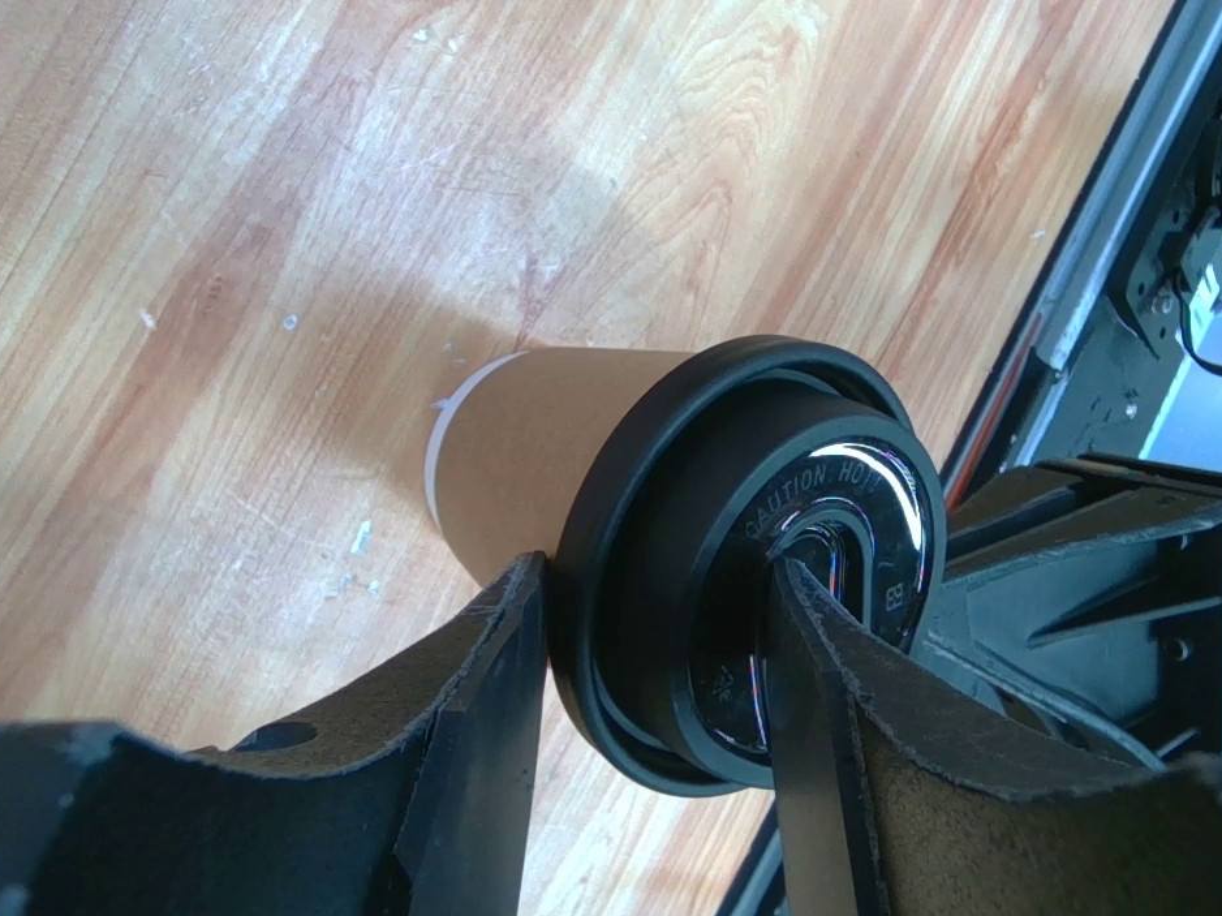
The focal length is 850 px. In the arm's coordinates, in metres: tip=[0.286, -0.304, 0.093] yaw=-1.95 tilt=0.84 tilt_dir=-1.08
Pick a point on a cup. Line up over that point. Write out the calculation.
Cup: at (539, 441)
Where the gripper would land: (656, 584)
Gap right in the picture ≈ -0.010 m
Gap up in the picture ≈ 0.022 m
Picture right, in the arm's axes = (cos(yaw), sin(yaw)) = (cos(-1.95), sin(-1.95)) = (-0.370, -0.929)
Picture up, in the arm's axes = (-sin(yaw), cos(yaw)) = (0.929, -0.370)
Move = gap right × picture right + gap up × picture up = -0.010 × (-0.370, -0.929) + 0.022 × (0.929, -0.370) = (0.024, 0.001) m
Goal = tip + move = (0.286, -0.304) + (0.024, 0.001) = (0.310, -0.303) m
Distance to move = √(0.024² + 0.001²) = 0.024 m
Lined up already (within 0.02 m)? 0.024 ≥ 0.02, so no
